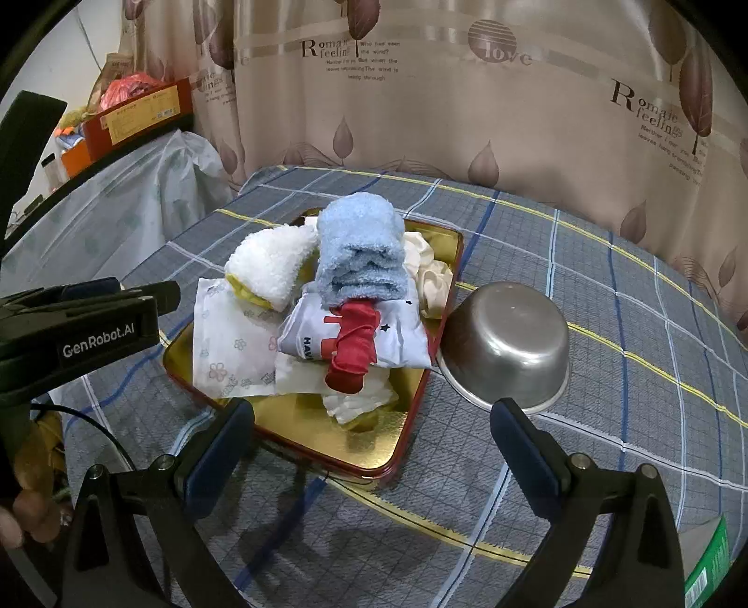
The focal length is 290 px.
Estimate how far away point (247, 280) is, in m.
0.17
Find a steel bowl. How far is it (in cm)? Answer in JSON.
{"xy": [505, 340], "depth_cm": 18.4}
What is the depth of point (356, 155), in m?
0.51
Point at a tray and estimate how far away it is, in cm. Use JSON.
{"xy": [362, 450], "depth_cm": 17.3}
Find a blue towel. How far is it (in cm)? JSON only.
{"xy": [362, 254], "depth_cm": 15.7}
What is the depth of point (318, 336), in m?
0.16
